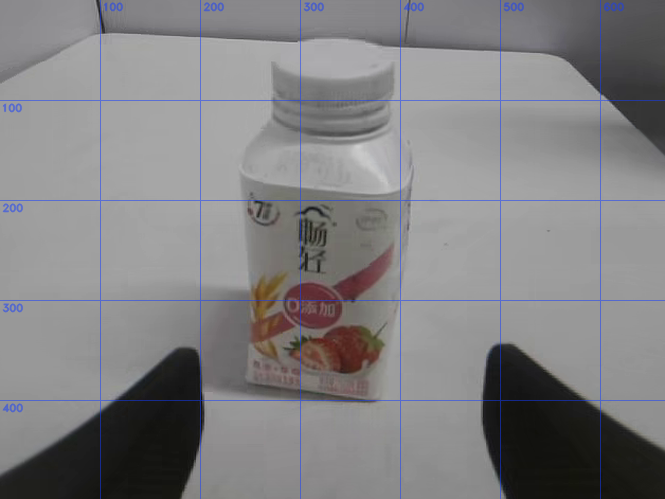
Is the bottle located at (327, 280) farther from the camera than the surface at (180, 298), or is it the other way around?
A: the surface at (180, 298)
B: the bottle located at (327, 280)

A

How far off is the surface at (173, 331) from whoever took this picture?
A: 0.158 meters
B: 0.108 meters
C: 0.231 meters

C

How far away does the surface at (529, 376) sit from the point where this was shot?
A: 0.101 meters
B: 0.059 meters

A

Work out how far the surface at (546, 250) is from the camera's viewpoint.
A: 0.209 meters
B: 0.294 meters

B

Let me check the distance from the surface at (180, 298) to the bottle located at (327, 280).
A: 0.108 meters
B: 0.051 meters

A

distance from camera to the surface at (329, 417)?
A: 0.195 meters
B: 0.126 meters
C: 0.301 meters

A

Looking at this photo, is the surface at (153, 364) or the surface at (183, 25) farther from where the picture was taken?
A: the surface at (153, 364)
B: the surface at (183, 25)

B

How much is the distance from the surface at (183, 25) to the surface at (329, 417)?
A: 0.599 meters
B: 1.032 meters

A

